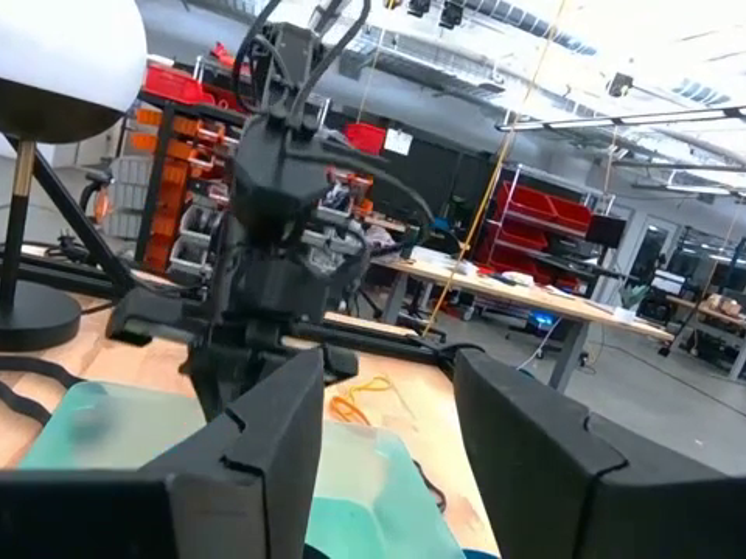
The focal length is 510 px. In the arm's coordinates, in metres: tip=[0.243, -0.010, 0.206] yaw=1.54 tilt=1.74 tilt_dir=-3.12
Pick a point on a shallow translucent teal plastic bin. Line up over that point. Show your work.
Shallow translucent teal plastic bin: at (115, 424)
Going straight down, the gripper lands: below the image
Error right in the image ~ -0.135 m
Error up in the image ~ 0.242 m
Image right, in the arm's axes = (cos(yaw), sin(yaw)) = (cos(1.54), sin(1.54)) = (0.031, 1.000)
Image up, in the arm's axes = (-sin(yaw), cos(yaw)) = (-1.000, 0.031)
Move = error right * image right + error up * image up = -0.135 * (0.031, 1.000) + 0.242 * (-1.000, 0.031) = (-0.246, -0.127) m
Goal = tip + move = (0.243, -0.010) + (-0.246, -0.127) = (-0.003, -0.137) m
Distance to move = sqrt((-0.246)**2 + (-0.127)**2) = 0.277 m
Lined up already (within 0.02 m)? 0.277 >= 0.02, so no
